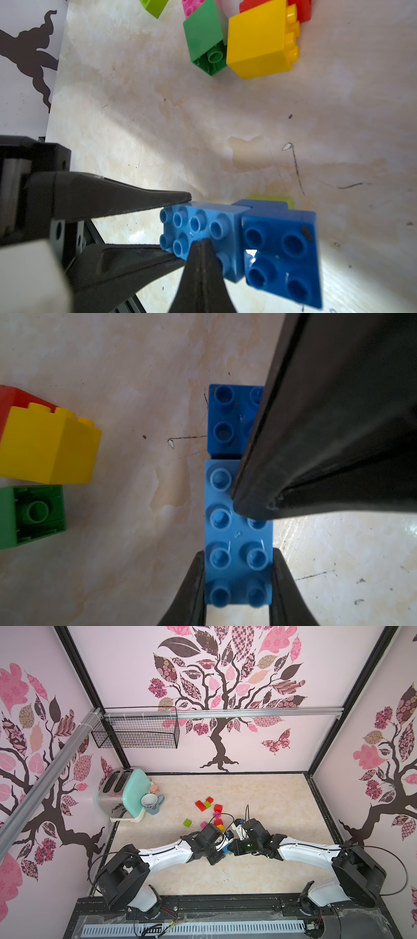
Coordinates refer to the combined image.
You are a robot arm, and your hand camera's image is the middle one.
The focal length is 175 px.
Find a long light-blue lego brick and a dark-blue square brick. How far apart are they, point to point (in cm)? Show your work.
Long light-blue lego brick: at (239, 530), depth ≈ 7.8 cm
Dark-blue square brick: at (225, 418), depth ≈ 7.9 cm
Difference in the image plane ≈ 4.7 cm
Depth difference = 7.9 − 7.8 = 0.1 cm
Distance = √(difference in the image plane² + depth difference²) = √(4.7² + 0.1²) = 4.7 cm
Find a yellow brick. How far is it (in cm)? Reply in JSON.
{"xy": [46, 448], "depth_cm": 10.1}
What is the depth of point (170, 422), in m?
0.14
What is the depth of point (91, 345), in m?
0.14
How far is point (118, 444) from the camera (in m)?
0.13
